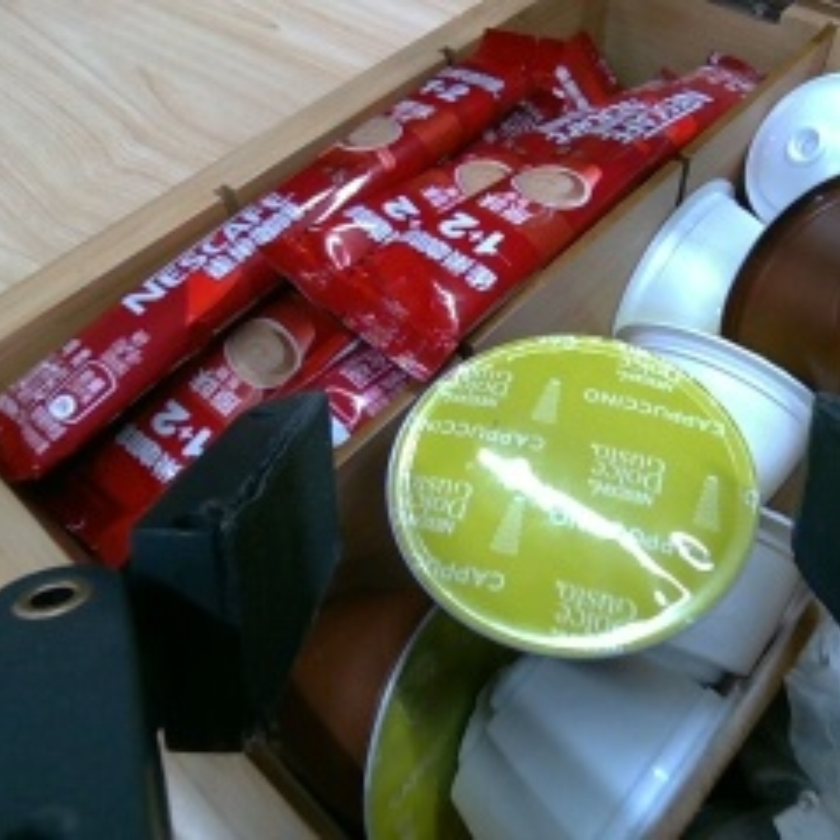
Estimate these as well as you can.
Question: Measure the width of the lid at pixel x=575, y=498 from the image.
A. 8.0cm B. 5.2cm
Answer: B

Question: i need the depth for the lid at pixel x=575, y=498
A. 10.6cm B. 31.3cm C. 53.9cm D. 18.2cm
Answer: A

